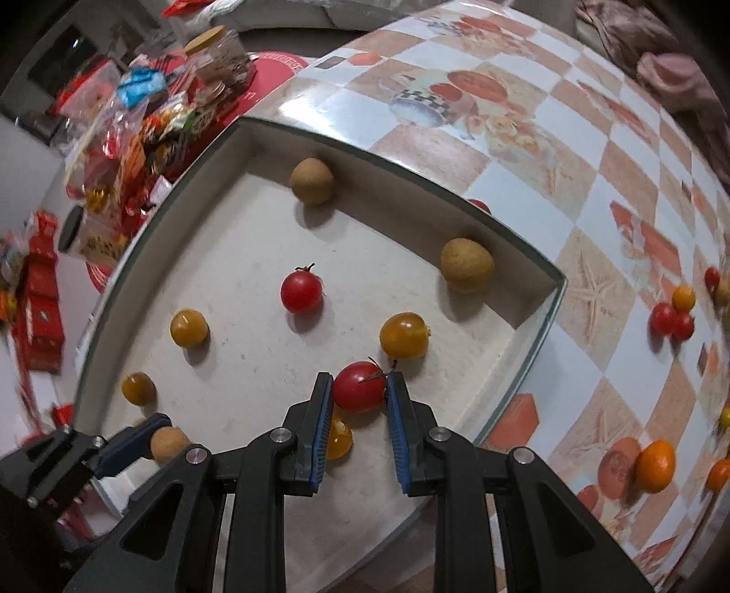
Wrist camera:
I need to know whether the red cherry tomato @ (x=302, y=287) is too wide for fingers that open to 3 centimeters. Is it? Return JSON.

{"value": false}

To sit in the horizontal centre of the image, should the tray @ (x=224, y=239) move right or left? Return JSON.

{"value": "right"}

i want the red cherry tomato @ (x=302, y=287) where the tray @ (x=224, y=239) is. how far left/right, up/down and forward/back in camera terms? Use cm. Positive means right and down and forward. Return JSON.

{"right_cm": -5.9, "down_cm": -3.4, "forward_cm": 3.3}

